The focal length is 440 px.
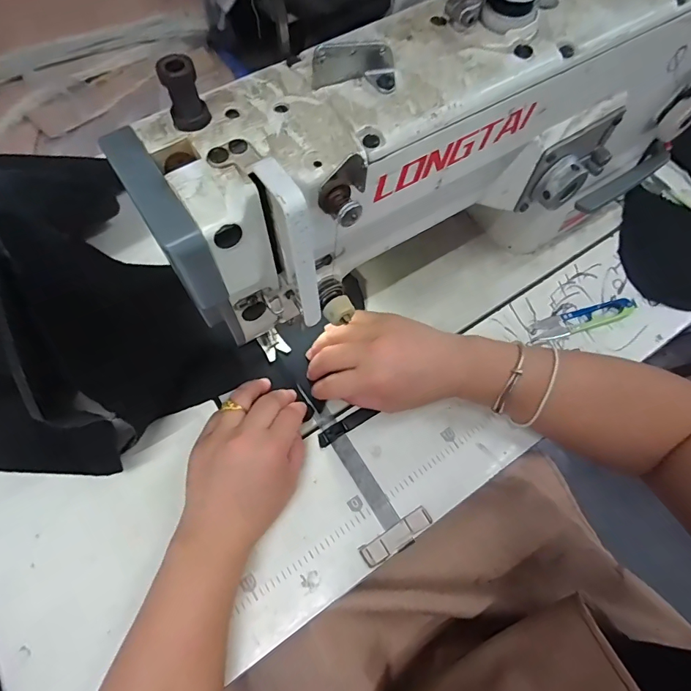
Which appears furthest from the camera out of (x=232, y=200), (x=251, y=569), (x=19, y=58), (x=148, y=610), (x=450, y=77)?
(x=19, y=58)

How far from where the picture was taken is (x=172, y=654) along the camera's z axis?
272 mm

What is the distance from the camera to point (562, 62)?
0.785 feet

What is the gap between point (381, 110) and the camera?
21.4 centimetres

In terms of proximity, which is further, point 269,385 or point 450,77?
point 269,385

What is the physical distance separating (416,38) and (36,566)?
17.43 inches

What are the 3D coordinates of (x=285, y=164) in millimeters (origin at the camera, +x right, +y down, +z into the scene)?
(-28, -83, 200)

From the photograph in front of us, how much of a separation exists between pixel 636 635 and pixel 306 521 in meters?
0.331

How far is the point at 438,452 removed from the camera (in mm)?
377

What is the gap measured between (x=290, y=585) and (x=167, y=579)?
0.091 metres

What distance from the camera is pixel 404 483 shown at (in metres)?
0.364

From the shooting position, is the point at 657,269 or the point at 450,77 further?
the point at 657,269

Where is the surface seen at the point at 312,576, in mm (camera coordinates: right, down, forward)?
(-25, 177, 335)

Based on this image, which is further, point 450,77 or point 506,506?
point 506,506

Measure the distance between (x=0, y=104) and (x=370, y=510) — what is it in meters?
1.420

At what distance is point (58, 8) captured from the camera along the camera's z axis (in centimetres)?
122.2

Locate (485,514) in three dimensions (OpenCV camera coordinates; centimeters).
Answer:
(15.3, 18.5, 47.5)

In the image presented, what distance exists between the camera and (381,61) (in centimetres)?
22.1

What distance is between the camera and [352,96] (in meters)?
0.216

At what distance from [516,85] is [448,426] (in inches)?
10.22

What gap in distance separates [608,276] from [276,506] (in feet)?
1.294

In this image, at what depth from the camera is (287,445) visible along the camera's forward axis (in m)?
0.321

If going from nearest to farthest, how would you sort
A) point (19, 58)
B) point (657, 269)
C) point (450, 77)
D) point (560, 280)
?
point (450, 77) < point (560, 280) < point (657, 269) < point (19, 58)
